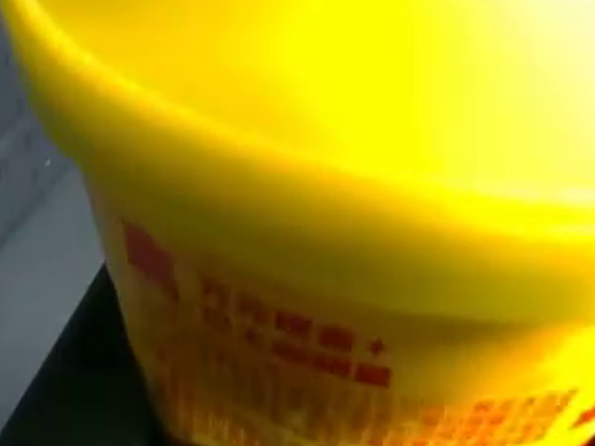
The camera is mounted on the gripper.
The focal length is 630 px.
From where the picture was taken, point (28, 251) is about 31 cm away.
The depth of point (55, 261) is 31 cm.
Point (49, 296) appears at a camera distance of 29 cm.
